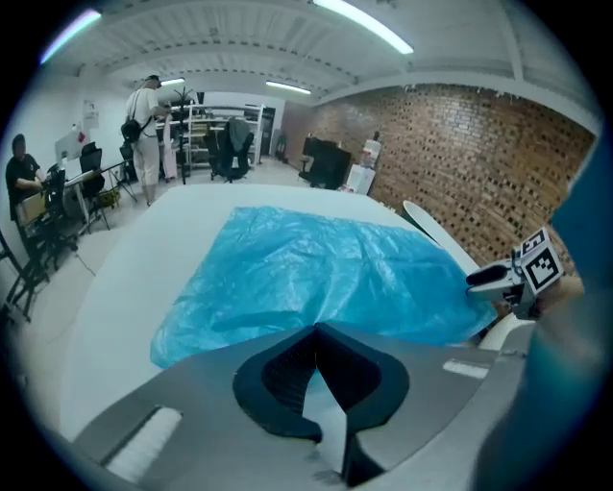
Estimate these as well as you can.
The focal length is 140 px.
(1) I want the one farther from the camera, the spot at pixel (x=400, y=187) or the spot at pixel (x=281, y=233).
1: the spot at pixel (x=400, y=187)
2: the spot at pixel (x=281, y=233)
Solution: 1
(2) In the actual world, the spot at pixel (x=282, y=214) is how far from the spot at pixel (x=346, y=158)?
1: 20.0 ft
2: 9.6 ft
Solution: 2
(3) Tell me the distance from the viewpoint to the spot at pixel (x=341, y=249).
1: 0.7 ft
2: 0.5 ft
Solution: 1
